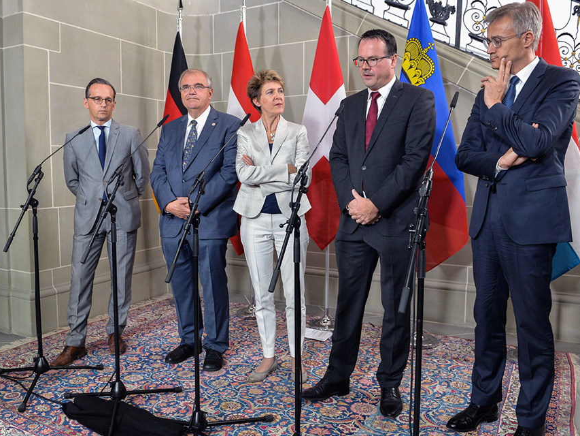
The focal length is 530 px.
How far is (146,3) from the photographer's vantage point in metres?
5.00

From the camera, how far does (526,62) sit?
229cm

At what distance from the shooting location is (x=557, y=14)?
13.4 feet

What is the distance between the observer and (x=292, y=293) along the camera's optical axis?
3.06m

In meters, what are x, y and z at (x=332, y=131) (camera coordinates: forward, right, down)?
(4.00, 0.33, -0.66)

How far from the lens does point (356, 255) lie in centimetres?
274

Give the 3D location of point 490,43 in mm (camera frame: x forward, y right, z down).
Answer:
(2289, 877, -759)

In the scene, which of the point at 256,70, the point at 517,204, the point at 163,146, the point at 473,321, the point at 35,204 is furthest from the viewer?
the point at 256,70

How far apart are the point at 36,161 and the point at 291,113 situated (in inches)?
85.1

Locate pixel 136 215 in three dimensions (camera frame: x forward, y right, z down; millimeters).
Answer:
(3602, -1048, -16)

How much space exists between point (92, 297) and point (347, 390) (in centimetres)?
259

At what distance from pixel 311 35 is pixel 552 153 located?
2917 millimetres

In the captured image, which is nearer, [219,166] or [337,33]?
[219,166]

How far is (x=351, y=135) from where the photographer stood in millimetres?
2797

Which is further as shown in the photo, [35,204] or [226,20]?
[226,20]

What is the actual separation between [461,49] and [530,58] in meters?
2.04

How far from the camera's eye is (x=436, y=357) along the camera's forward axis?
139 inches

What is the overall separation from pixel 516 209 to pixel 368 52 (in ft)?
3.47

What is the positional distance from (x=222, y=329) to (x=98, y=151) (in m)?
1.43

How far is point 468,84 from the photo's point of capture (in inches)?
160

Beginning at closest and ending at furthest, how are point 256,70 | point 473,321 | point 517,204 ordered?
point 517,204
point 473,321
point 256,70

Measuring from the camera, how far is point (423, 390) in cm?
304

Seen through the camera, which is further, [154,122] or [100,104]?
[154,122]
